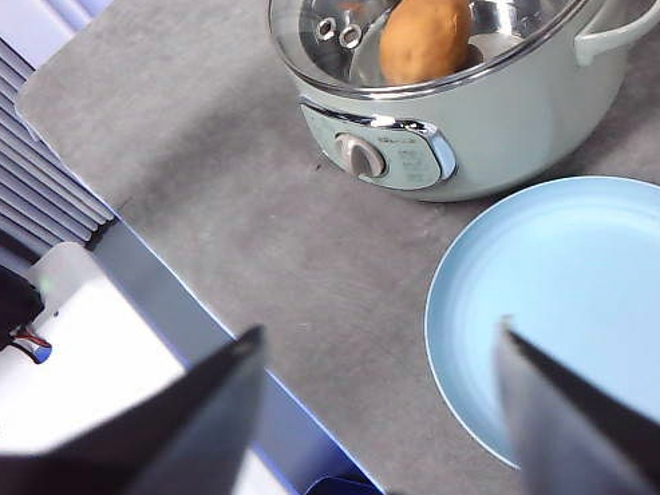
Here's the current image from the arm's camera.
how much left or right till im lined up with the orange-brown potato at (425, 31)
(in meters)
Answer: right by 0.032 m
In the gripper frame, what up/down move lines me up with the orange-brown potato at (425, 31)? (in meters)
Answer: up by 0.045 m
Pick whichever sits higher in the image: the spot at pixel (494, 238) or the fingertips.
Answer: the spot at pixel (494, 238)
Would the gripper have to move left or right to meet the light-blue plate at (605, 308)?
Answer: right
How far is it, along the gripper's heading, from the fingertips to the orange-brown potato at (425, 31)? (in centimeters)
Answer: approximately 33.4 cm
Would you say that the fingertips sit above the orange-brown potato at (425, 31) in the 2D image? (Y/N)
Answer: N
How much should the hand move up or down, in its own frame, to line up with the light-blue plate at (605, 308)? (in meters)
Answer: down by 0.117 m
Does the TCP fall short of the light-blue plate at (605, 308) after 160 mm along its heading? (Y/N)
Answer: Y
